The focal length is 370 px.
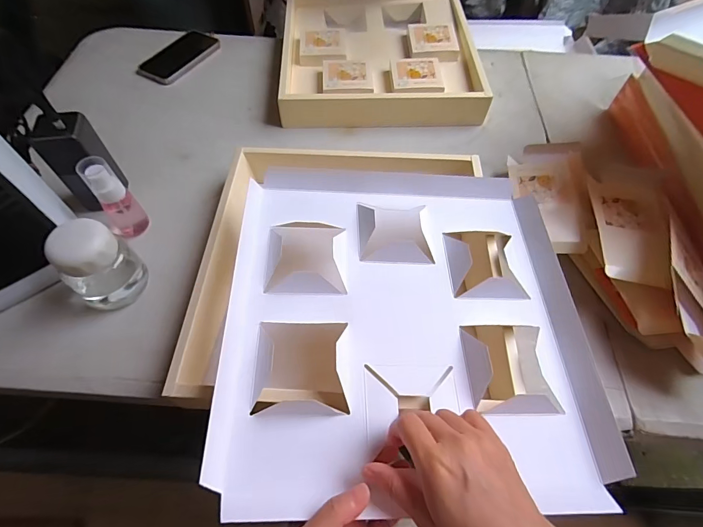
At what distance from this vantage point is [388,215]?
0.42 metres

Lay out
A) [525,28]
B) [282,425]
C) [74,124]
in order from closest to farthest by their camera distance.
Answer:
[282,425] → [74,124] → [525,28]

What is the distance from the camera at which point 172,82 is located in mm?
705

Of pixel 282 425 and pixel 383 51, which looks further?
pixel 383 51

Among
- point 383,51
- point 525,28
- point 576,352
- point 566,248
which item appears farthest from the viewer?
point 525,28

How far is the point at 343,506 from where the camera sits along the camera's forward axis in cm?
25.9

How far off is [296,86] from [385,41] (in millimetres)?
207

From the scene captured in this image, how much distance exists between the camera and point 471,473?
24.6cm

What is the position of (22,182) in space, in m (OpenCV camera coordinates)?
(-0.347, -0.085, 0.389)

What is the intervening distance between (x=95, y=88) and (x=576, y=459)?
891mm

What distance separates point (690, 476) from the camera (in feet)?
3.46

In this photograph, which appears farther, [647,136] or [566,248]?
[647,136]

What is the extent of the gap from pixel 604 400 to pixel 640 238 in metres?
0.22

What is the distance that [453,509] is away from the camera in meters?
0.23

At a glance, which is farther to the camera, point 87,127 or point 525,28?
point 525,28

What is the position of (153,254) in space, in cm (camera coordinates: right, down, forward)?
(-26.8, -1.2, 49.9)

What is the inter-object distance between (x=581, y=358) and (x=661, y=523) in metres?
0.92

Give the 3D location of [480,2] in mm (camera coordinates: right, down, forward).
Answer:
(522, -1059, 1519)

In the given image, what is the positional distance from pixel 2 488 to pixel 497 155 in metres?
1.32

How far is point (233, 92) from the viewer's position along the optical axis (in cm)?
69.3

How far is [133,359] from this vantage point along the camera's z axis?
0.42 meters

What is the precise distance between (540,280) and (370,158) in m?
0.29

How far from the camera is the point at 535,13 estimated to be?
162.4cm
